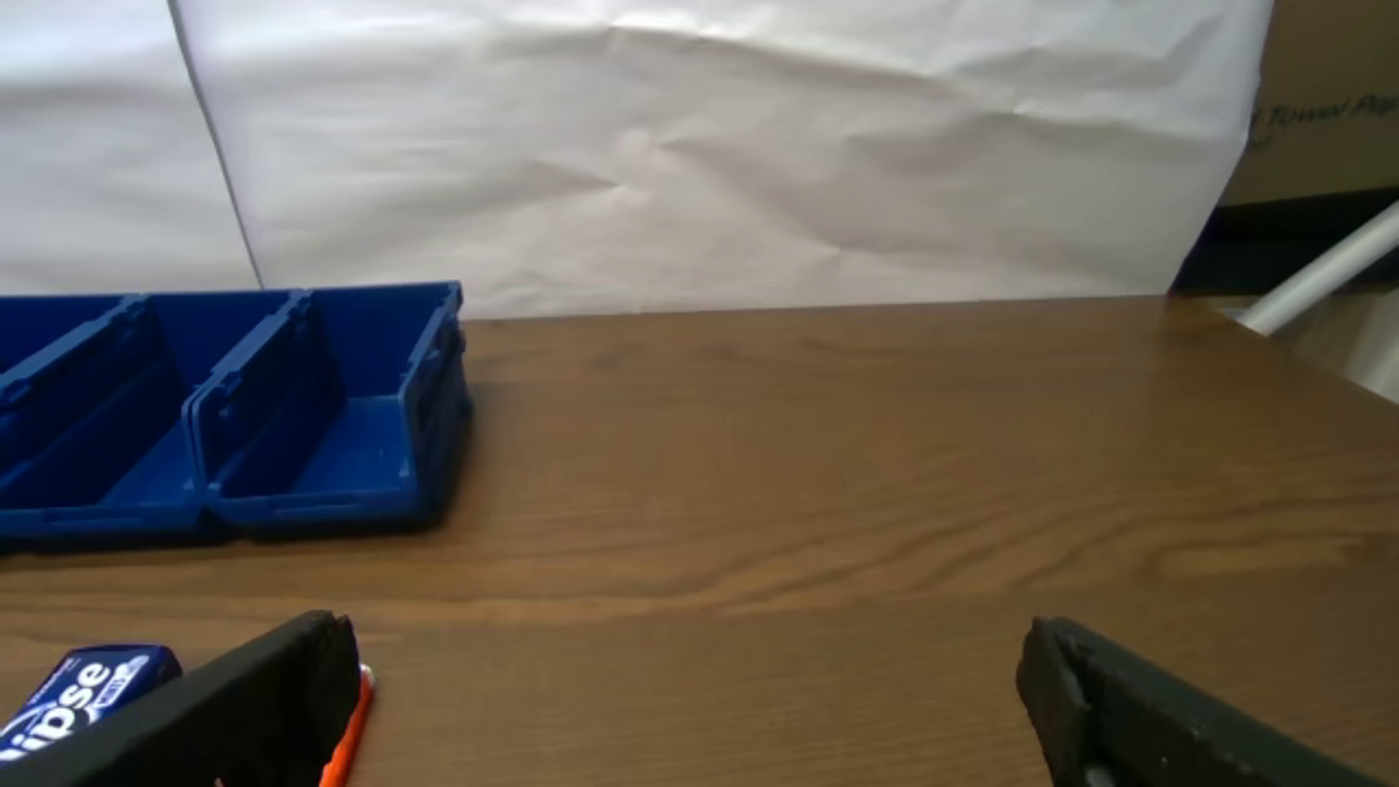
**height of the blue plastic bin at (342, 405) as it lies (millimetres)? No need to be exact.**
About 83 millimetres

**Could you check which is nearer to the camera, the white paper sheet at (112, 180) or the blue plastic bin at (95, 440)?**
The blue plastic bin

